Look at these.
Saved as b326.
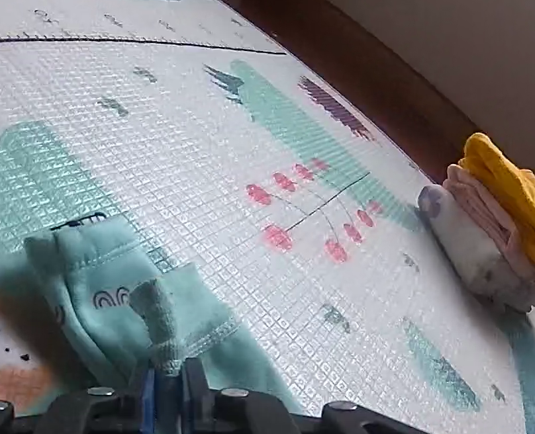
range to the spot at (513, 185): 20.4 inches
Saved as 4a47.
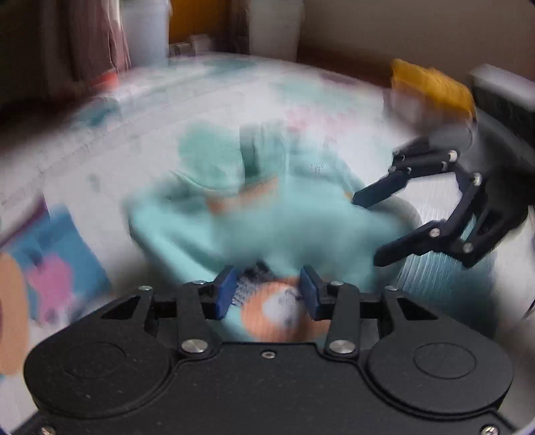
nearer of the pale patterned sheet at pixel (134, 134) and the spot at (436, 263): the spot at (436, 263)
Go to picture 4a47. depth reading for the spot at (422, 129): 17.0 inches
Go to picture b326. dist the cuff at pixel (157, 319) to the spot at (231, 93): 14.8 inches
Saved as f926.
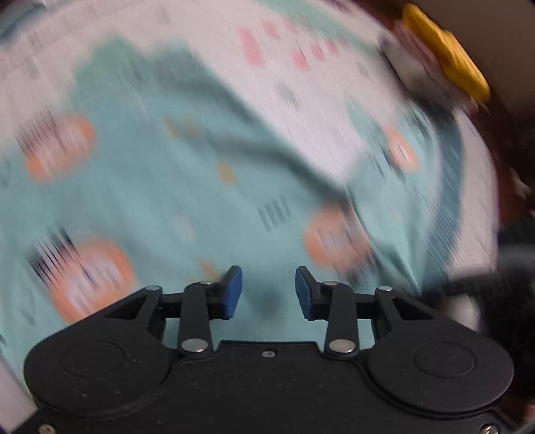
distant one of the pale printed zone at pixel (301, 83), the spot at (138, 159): the pale printed zone at pixel (301, 83)
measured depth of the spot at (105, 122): 5.9 inches
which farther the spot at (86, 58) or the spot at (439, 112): the spot at (439, 112)
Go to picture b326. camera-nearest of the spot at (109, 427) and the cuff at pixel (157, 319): the spot at (109, 427)
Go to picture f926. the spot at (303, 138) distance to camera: 8.7 inches
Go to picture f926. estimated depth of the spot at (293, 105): 9.0 inches
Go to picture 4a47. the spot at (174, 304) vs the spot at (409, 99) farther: the spot at (409, 99)
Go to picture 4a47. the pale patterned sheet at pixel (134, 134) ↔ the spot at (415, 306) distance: 23.8 inches
